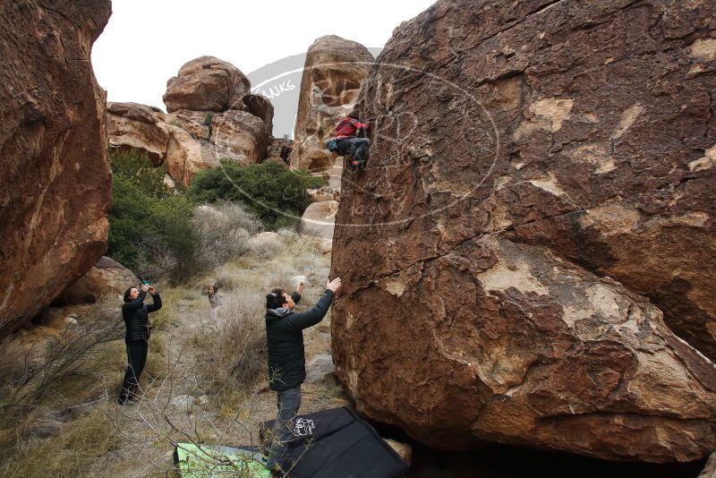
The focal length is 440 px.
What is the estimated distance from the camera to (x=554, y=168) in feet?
8.32

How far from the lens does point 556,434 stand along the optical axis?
7.77 ft

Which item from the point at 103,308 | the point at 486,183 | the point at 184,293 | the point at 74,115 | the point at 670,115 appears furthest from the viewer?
the point at 184,293

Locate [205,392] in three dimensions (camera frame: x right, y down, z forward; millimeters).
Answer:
(-1538, 1547, 4422)

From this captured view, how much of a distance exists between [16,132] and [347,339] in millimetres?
2801

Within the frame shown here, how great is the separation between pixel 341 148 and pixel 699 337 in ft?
9.26

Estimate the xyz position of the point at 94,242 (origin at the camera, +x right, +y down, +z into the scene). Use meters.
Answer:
(-3.39, 0.04, 5.64)

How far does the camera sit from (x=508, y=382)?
2.44m

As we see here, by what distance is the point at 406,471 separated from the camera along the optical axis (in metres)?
2.85

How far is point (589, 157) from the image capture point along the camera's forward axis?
245 cm

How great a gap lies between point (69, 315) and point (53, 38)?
4232 mm

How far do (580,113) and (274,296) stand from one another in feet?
7.51

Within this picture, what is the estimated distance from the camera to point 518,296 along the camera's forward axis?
242 centimetres

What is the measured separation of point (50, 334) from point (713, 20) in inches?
273

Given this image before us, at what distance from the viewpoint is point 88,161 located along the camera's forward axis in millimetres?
5125

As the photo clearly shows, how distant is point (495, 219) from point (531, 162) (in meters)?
0.40

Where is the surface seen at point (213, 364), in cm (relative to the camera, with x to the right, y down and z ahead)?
(-156, 136, 475)

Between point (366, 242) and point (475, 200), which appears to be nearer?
point (475, 200)

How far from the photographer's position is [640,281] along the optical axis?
2.33 m

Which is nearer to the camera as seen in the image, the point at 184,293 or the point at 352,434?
the point at 352,434

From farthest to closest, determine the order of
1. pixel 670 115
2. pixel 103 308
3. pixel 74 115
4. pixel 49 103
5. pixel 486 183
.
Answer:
pixel 103 308
pixel 74 115
pixel 49 103
pixel 486 183
pixel 670 115

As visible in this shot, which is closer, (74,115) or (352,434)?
(352,434)

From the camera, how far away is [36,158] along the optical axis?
334 cm
